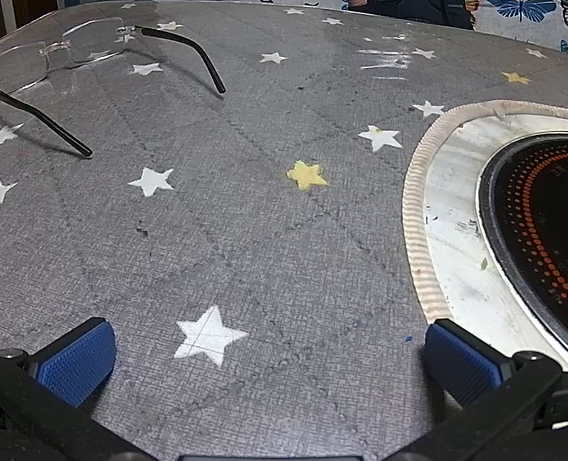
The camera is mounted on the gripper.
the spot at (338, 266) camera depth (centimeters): 18.4
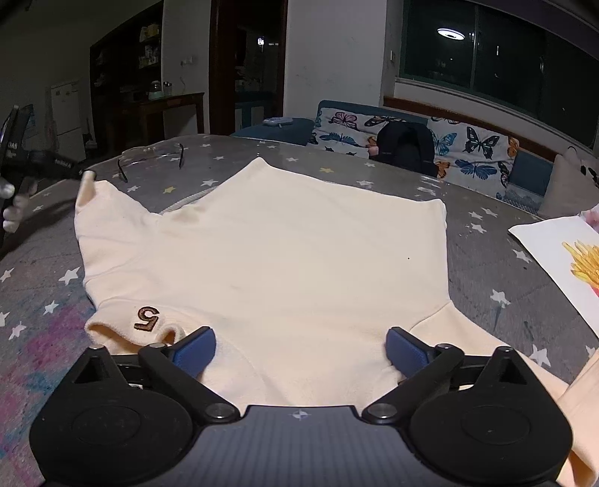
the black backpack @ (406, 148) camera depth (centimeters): 123.9
